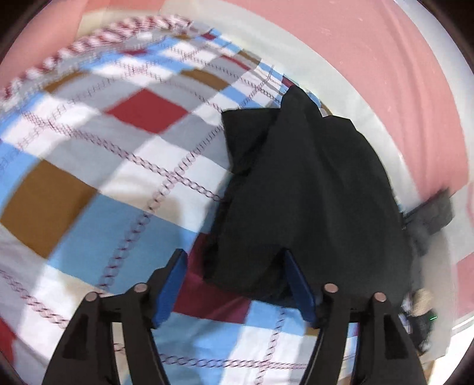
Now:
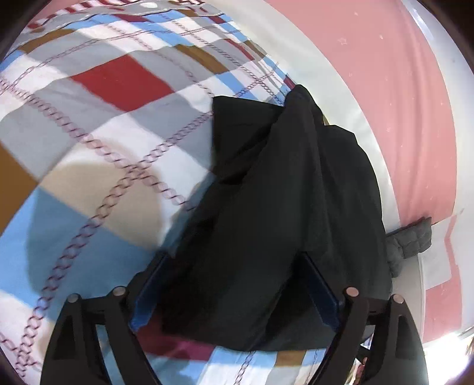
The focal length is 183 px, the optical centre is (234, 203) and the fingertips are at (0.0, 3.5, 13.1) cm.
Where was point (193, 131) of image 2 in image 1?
[210, 142]
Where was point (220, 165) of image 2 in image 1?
[235, 166]
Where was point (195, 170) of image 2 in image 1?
[217, 172]
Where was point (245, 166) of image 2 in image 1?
[247, 167]
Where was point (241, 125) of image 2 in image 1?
[249, 132]
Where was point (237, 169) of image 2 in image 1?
[243, 169]
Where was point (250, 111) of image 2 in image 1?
[252, 119]
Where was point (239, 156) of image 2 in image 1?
[245, 157]
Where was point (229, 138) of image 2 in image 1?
[241, 144]
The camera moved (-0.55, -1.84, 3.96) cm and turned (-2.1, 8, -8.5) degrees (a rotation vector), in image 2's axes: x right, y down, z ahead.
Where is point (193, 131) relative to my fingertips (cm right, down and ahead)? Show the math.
Same point in image 1: (210, 142)
Lens distortion: small
Corrected for the turn = (210, 142) rotated by (2.1, -8, 8.5) degrees = (193, 128)
Parallax in y = 128 - 131 = -3 px, too small to triangulate
Estimated depth ≈ 15.6 cm
Right of the camera ≈ -3.8 cm
Down from the camera ≈ -6.6 cm
Offset = (right, down, depth) - fingertips = (-3.8, -6.6, 15.6) - (0.0, 3.5, 13.1) = (-3.8, -10.1, 2.5) cm
Between the fingers? no
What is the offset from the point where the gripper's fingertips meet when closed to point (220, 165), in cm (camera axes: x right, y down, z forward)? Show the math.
Same point in image 1: (235, 166)
Lens distortion: small
Corrected for the turn = (235, 166) rotated by (2.1, -8, 8.5) degrees = (215, 157)
Parallax in y = 157 - 165 = -8 px, too small to triangulate
Estimated depth ≈ 15.6 cm
Right of the camera = (x - centre x) × depth / focal length = (220 - 234) × 15.6 / 183 = -1.2 cm
Down from the camera = (y - centre y) × depth / focal length = (165 - 203) × 15.6 / 183 = -3.2 cm
Offset = (right, down, depth) - fingertips = (-1.2, -3.2, 15.6) - (0.0, 3.5, 13.1) = (-1.2, -6.7, 2.5) cm
Between the fingers? no
